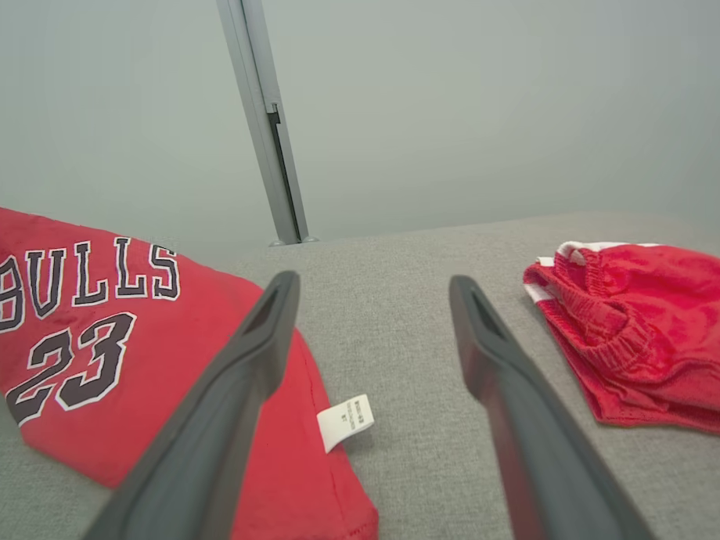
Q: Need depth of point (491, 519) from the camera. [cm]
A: around 17.7 cm
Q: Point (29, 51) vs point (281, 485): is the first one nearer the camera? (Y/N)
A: N
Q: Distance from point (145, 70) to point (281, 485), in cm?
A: around 70.3 cm
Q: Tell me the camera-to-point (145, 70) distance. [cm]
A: around 63.7 cm
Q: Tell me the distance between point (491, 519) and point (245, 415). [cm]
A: around 16.1 cm
